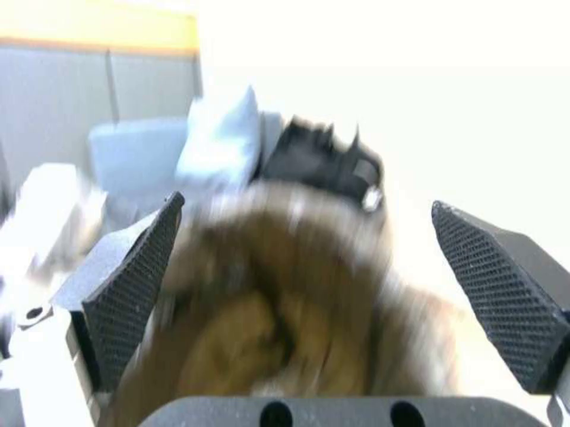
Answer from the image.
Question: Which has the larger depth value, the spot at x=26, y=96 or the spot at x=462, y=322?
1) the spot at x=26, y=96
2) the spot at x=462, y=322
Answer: 1

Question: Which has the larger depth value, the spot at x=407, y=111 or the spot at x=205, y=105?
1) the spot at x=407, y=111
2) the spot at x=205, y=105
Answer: 2

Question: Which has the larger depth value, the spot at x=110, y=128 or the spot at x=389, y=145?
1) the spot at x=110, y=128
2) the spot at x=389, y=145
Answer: 1

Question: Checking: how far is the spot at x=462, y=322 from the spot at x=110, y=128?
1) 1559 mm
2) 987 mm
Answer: 1

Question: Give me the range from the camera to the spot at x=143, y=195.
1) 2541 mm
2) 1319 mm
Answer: 2

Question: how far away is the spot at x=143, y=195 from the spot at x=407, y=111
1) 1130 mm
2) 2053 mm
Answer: 1

